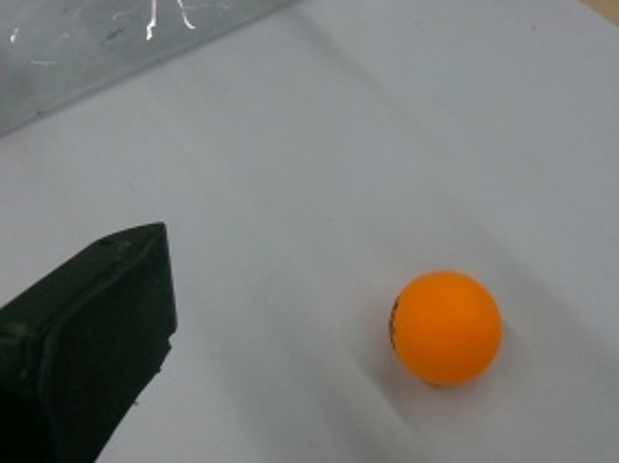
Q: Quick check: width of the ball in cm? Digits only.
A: 3.8
